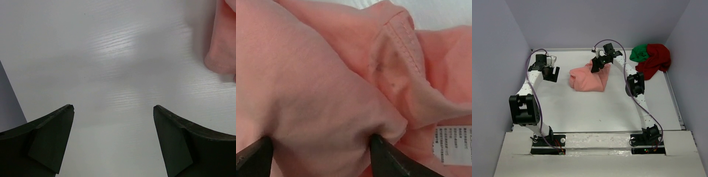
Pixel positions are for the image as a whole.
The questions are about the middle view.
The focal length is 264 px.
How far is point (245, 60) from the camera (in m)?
0.133
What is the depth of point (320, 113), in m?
0.133
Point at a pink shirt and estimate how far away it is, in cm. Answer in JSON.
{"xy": [249, 66], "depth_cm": 13.3}
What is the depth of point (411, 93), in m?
0.138
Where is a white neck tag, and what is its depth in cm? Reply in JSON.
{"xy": [466, 144], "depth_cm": 15.7}
